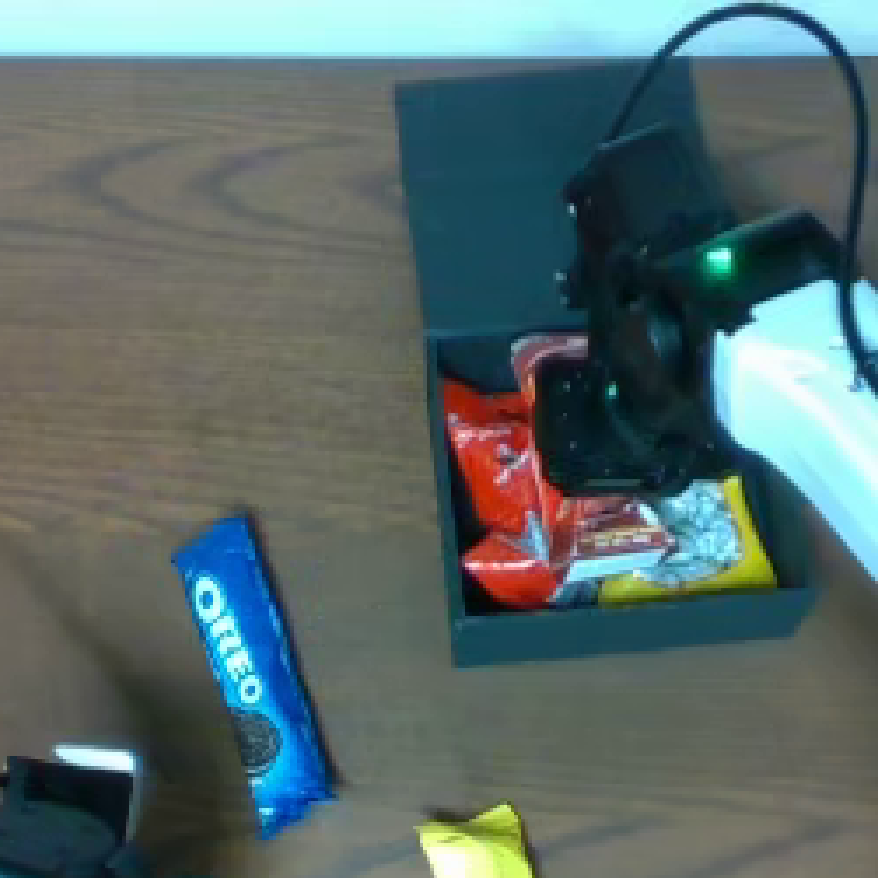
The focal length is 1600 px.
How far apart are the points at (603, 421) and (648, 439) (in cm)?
3.3
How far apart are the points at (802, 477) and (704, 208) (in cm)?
15.5
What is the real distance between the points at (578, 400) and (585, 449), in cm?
2.6
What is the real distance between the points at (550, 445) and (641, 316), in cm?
15.8
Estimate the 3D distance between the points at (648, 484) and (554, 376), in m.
0.073
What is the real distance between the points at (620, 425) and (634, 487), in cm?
4.9
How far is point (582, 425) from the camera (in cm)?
80.1
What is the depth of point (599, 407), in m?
0.785
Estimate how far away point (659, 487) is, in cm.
81.0
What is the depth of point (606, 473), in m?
0.799
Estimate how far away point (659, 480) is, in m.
0.804
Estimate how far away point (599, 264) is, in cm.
72.8
